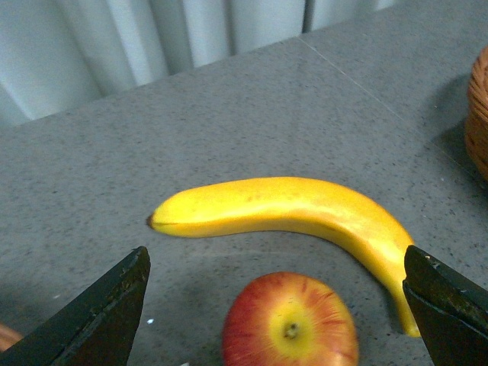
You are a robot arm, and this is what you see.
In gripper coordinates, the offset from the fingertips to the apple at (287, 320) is 11 millimeters right, 51 millimeters down and 11 millimeters forward.
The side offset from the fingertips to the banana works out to 46 millimeters right.
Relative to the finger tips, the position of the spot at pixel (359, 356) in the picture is lower.
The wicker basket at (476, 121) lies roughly 227 millimeters from the fingertips.
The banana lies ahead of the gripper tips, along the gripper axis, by 90 millimeters.
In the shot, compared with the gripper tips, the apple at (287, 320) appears lower.
